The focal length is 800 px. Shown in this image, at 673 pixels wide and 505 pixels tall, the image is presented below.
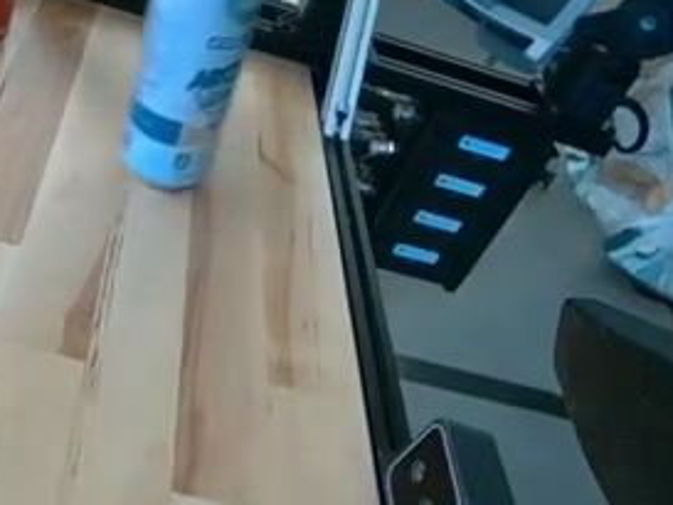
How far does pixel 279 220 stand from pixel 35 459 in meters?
0.23

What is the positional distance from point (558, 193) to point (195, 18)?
2560mm

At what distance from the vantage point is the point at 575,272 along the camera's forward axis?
2.47 meters

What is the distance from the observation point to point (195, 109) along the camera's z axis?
43.7 cm

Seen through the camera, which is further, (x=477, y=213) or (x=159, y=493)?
(x=477, y=213)

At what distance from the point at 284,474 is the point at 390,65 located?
1.486 ft

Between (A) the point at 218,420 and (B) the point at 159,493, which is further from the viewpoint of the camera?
(A) the point at 218,420

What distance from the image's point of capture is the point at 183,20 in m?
0.40

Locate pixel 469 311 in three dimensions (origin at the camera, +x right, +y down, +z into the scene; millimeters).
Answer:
(320, 145, 2102)

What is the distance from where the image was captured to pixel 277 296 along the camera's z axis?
446mm

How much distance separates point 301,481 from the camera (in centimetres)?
36.0

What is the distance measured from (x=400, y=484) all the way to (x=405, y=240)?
0.46 metres

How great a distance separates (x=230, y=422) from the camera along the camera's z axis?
1.202ft

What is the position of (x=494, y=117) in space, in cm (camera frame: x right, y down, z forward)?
(13.7, -12.2, 74.4)

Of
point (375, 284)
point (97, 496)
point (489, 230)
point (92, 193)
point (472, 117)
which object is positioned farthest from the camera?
point (489, 230)

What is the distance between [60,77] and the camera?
1.699ft

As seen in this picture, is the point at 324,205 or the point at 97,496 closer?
the point at 97,496

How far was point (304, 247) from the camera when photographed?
0.49 meters

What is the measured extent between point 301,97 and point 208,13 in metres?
0.24

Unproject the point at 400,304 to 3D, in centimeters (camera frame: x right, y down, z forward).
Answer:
(14.4, 12.2, 199.6)

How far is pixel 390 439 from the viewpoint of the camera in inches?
15.84

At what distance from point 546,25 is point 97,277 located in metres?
2.24

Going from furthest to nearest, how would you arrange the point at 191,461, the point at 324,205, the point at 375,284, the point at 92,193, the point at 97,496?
the point at 324,205 > the point at 375,284 > the point at 92,193 > the point at 191,461 > the point at 97,496
